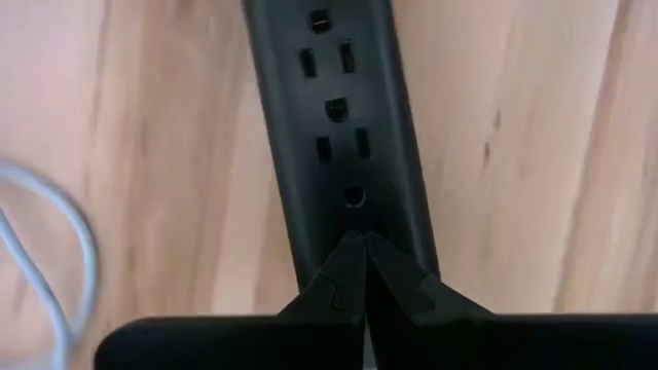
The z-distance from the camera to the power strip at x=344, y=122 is 0.105 m.
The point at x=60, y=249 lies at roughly 0.135 m from the camera.
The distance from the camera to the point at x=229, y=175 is 0.133 m.
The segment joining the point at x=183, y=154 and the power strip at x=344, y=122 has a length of 0.070 m.
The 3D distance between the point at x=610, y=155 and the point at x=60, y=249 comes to 0.227 m.
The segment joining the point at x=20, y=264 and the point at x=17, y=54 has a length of 0.083 m.
